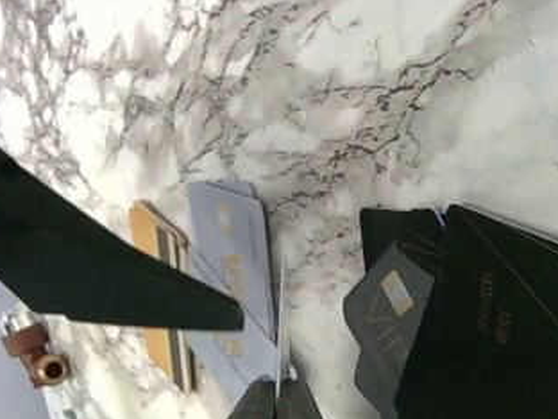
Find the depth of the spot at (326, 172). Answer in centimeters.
21.2
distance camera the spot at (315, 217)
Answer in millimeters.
222
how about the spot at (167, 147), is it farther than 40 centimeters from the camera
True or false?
false
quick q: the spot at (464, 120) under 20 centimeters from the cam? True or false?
true
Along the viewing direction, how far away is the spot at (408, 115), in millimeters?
177
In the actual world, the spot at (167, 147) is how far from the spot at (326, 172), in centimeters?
11.9
